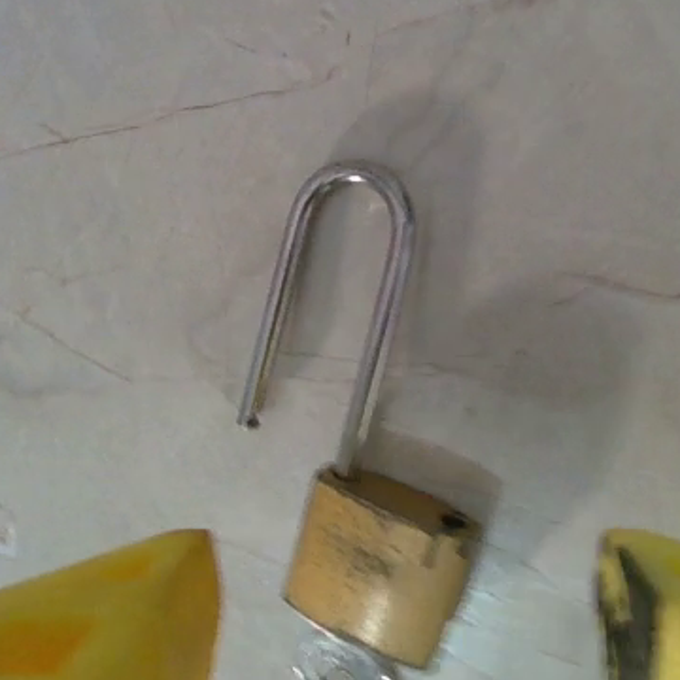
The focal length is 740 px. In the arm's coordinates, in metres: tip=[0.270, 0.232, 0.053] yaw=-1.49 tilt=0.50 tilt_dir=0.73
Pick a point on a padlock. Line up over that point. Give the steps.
Padlock: at (384, 556)
Spot straight below the gripper: (475, 475)
Error right in the picture ≈ -0.012 m
Error up in the picture ≈ -0.010 m
Picture right, in the arm's axes = (cos(yaw), sin(yaw)) = (cos(-1.49), sin(-1.49)) = (0.081, -0.997)
Picture up, in the arm's axes = (-sin(yaw), cos(yaw)) = (0.997, 0.081)
Move = error right × picture right + error up × picture up = -0.012 × (0.081, -0.997) + (-0.010) × (0.997, 0.081) = (-0.011, 0.011) m
Target = tip + move = (0.270, 0.232) + (-0.011, 0.011) = (0.259, 0.243) m
Length of the move = √((-0.011)² + 0.011²) = 0.016 m
Already lined up (within 0.02 m)? 0.016 < 0.02, so yes
